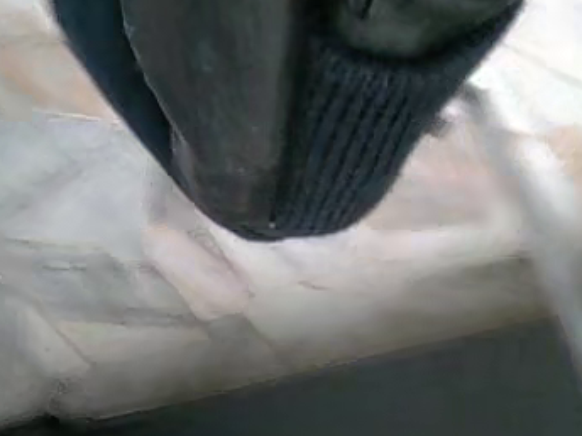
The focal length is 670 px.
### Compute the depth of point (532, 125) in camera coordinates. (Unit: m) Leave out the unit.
1.088

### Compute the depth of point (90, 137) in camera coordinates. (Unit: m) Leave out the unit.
1.041

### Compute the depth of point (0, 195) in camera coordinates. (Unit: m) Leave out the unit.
1.108

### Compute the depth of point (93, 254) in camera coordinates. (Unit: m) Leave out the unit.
1.214

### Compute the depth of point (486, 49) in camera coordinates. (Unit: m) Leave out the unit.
0.092

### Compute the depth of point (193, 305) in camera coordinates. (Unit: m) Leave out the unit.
1.330

